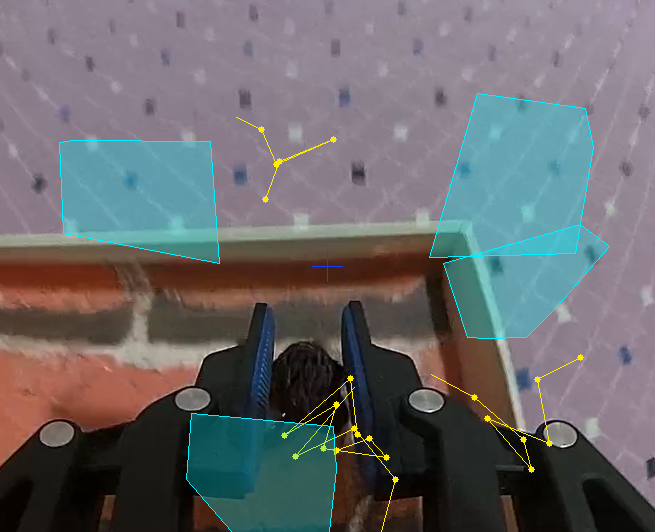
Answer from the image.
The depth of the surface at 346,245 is 14.8cm.
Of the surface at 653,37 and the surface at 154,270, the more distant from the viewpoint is the surface at 653,37.
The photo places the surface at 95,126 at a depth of 20.5cm.
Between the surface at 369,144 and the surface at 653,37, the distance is 35.6cm.
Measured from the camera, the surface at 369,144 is 20.5cm away.
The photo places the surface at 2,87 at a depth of 22.5cm.
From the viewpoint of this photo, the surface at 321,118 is 21.3cm away.
